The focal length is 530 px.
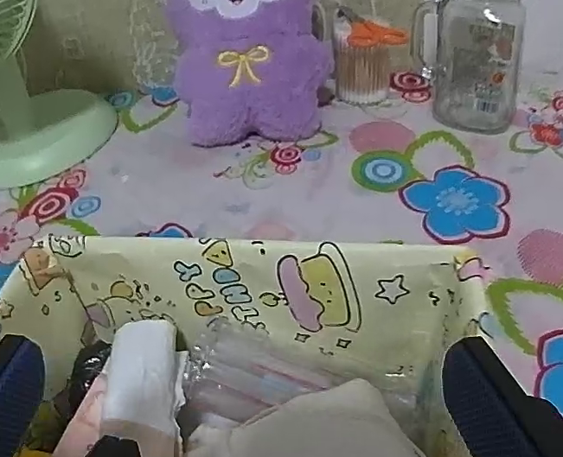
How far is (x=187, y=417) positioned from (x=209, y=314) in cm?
4.8

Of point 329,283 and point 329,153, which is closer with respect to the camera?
point 329,283

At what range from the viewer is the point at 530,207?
0.363 m

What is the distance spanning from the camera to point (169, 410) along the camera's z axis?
0.193 meters

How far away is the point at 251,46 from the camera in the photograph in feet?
1.388

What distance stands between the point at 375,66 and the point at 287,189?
6.40 inches

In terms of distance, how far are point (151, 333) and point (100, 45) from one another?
44.0 cm

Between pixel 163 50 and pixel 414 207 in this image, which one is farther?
pixel 163 50

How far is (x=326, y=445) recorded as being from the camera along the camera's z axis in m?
0.171

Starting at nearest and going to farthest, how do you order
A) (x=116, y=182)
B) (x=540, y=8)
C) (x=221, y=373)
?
(x=221, y=373) < (x=116, y=182) < (x=540, y=8)

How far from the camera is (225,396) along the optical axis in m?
0.210

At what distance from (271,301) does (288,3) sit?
0.300 m

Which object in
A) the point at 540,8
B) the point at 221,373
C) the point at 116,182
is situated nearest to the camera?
the point at 221,373

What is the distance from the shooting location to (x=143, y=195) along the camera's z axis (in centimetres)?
42.0

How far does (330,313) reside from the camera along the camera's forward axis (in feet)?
0.737

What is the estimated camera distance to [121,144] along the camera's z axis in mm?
487

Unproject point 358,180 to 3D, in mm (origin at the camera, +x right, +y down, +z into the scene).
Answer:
(60, -36, 407)

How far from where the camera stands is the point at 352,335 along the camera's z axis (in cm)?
23.1

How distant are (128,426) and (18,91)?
0.401 metres

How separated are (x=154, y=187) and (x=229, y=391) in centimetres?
25.1

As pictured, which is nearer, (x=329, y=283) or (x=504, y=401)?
(x=504, y=401)

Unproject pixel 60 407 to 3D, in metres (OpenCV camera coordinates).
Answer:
(-0.104, 0.087, 0.229)

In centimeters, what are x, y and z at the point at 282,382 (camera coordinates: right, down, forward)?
(0.1, 6.4, 21.4)
